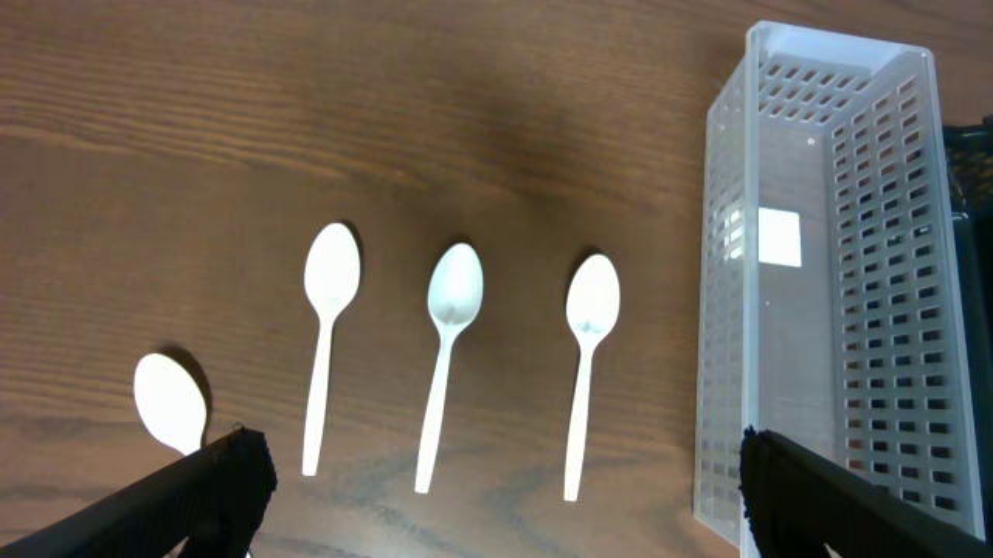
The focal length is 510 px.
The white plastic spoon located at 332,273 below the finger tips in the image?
no
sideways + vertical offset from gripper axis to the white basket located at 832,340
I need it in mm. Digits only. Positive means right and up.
[248, -132]
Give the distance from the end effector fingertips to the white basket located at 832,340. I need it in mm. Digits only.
372
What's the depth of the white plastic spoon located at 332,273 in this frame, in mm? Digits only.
348
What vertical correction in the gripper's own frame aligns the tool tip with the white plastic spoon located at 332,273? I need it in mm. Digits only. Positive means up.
-77
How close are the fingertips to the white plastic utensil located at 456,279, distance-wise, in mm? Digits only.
258
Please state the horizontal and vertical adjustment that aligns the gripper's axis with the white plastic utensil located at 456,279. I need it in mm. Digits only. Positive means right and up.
[-30, -82]
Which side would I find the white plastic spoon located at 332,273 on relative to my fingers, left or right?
left
